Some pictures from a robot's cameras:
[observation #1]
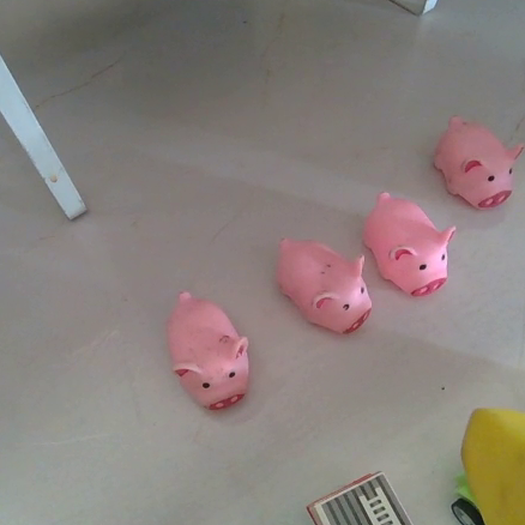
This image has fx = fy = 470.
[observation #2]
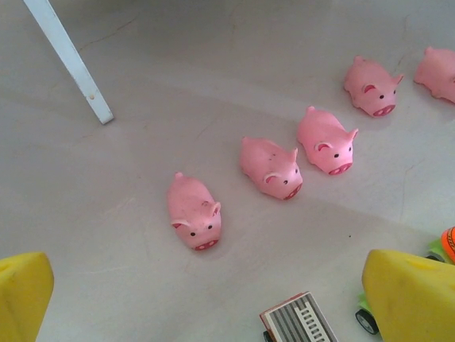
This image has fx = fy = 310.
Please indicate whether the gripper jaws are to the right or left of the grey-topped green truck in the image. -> left
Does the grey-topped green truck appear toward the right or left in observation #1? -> right
